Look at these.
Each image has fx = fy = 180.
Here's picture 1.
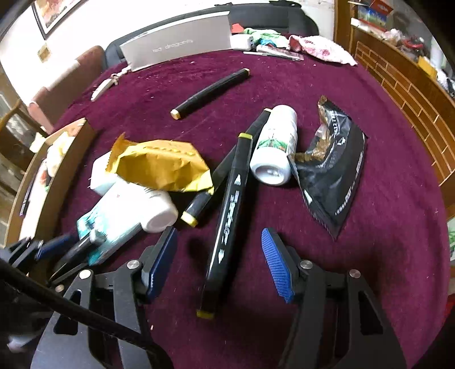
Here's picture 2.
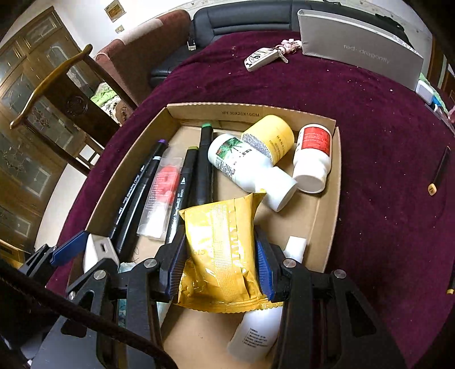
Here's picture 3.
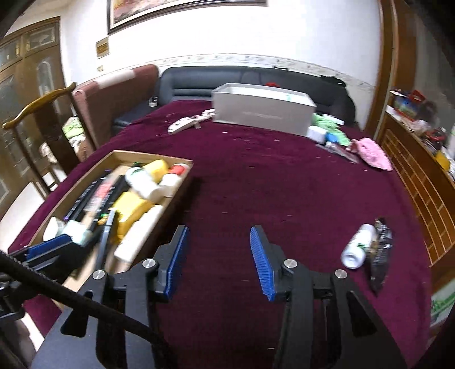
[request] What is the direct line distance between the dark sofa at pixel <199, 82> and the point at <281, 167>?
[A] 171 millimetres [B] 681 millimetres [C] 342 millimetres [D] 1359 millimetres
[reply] D
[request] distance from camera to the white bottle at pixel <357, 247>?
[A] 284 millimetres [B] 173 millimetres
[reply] B
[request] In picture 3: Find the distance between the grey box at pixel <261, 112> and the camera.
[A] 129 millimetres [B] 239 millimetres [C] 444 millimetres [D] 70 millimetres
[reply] C
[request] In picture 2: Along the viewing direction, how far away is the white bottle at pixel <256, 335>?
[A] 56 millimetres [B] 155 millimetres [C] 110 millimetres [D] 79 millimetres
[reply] D
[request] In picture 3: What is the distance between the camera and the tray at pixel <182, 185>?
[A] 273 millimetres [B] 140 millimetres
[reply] A
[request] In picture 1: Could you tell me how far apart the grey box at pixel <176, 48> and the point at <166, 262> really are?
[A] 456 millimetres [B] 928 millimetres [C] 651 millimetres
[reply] A
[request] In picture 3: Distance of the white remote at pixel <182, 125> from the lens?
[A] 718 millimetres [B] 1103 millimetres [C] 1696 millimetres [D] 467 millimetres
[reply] D
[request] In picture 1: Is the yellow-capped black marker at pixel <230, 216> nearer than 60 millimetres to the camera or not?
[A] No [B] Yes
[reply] A
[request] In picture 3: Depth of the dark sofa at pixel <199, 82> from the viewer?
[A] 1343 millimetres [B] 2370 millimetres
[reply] A
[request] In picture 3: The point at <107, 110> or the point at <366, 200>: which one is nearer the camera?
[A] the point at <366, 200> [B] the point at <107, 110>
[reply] A
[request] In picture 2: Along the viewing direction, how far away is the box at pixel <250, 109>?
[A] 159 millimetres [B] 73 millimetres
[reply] A
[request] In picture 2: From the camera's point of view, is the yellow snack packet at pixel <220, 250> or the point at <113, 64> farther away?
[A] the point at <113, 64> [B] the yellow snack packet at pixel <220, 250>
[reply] A
